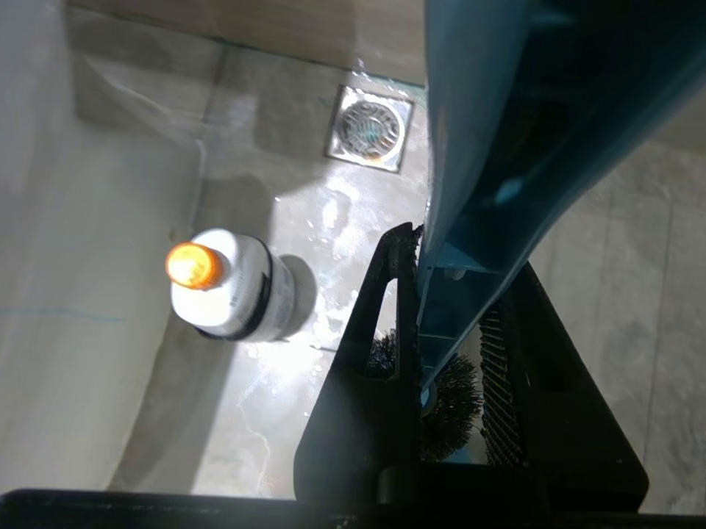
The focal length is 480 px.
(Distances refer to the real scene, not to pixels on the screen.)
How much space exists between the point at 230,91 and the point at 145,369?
0.368m

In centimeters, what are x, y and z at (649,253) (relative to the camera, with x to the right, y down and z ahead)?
(37.2, -1.4, 55.6)

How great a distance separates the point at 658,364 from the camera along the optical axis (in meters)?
0.531

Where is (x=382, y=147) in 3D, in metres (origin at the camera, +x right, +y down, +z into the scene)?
(0.040, -0.154, 0.618)

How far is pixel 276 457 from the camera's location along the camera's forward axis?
0.556 m

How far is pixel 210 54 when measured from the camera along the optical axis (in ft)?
2.151

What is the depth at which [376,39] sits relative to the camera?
0.533m

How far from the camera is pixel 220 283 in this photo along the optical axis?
33.9cm

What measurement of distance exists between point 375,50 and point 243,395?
0.436 m

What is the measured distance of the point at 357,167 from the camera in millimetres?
617

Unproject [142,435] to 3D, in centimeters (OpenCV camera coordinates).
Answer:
(-24.3, 19.9, 57.2)

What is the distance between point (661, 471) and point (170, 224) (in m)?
0.642

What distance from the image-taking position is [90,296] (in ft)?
1.527

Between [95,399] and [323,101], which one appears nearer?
[95,399]

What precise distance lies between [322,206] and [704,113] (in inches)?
18.44

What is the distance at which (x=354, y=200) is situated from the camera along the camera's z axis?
1.991 ft

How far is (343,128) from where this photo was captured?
62.8 cm

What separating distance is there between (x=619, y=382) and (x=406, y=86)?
45.1cm

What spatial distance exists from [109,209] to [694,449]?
0.691 meters
